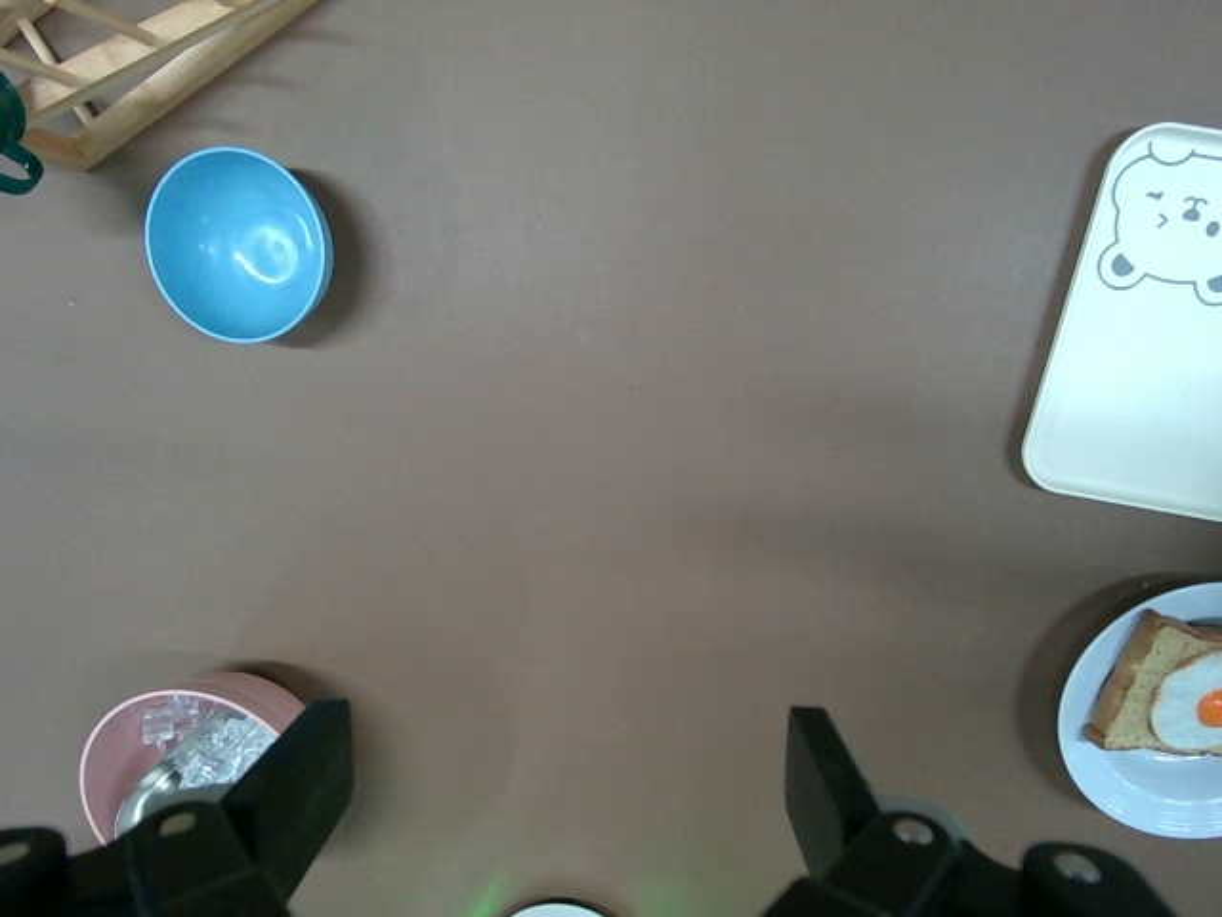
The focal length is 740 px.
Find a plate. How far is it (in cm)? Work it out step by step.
Position in the image: (1121, 428)
Edges: (1122, 142), (1122, 503)
Apparent size = 503 − 142 = 361 px
Physical size ≈ 26.3 cm
Depth = focal length × physical size / apparent size = 740 × 26.3 / 361 = 53.9 cm
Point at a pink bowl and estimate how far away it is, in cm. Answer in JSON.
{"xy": [117, 759], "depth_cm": 62.0}
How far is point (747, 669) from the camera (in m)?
0.624
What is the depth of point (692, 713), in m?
0.636
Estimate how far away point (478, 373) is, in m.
0.586
